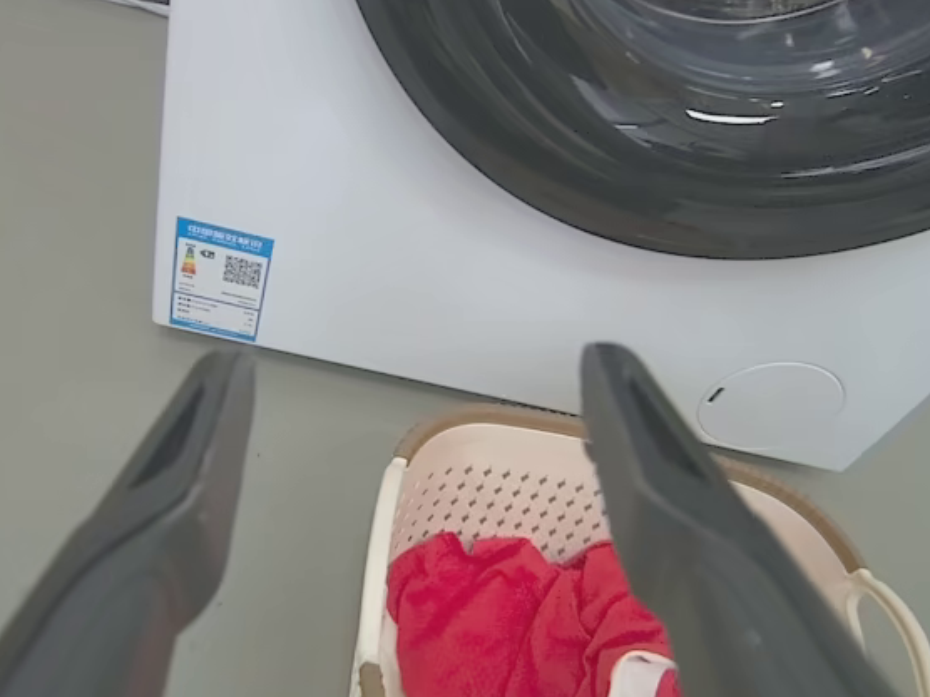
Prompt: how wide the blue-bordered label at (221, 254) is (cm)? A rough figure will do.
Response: That'd be about 8cm.

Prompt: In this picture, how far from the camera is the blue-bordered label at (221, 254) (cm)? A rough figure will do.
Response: Somewhere near 65cm.

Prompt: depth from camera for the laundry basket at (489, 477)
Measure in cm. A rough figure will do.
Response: 57cm or so.

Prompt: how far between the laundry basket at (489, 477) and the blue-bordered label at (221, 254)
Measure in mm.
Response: The distance is about 272mm.

